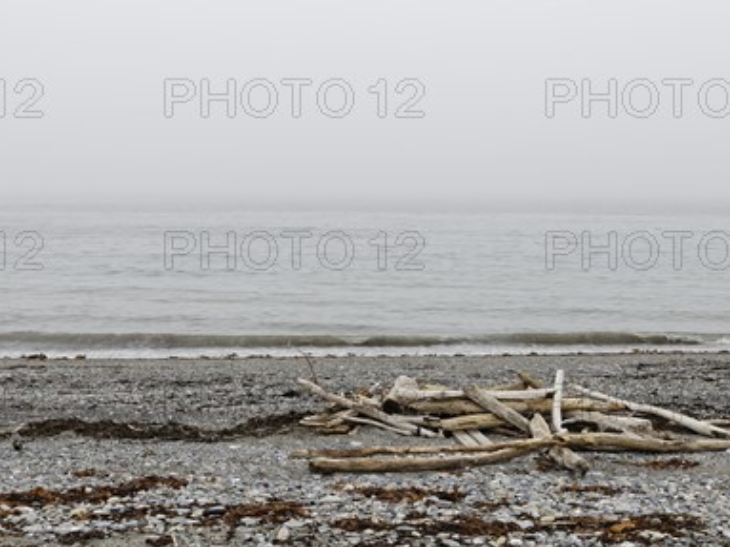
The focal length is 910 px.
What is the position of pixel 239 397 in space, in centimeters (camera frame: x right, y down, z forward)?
(-239, 236, 1729)

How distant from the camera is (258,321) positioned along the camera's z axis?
32905 millimetres

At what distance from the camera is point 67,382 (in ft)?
64.8

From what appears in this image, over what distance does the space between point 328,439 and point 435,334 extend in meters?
18.3

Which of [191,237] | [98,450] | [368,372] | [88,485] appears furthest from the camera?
[191,237]

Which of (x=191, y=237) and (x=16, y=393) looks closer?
(x=16, y=393)

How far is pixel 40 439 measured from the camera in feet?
43.0

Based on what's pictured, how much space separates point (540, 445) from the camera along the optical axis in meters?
11.0

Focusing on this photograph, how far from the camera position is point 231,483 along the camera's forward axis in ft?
31.7

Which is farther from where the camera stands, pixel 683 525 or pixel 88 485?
pixel 88 485

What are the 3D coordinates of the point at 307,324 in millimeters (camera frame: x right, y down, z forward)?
(-2018, 1822, 32180)

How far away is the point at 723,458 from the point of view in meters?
11.5

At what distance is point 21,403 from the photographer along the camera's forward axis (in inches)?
671

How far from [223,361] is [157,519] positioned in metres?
15.9

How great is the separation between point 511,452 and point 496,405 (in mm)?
1627

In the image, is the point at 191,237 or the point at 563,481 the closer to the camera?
the point at 563,481

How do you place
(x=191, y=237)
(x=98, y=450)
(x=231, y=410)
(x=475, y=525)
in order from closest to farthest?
(x=475, y=525), (x=98, y=450), (x=231, y=410), (x=191, y=237)

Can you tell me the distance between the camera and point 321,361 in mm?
23642

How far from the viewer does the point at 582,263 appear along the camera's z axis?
57.3 metres

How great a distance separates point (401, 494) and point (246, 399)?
27.2ft

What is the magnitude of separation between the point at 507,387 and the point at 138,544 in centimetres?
756

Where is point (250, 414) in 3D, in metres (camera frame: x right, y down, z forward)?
(-1.94, 2.39, 15.40)

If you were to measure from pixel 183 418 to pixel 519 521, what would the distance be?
326 inches
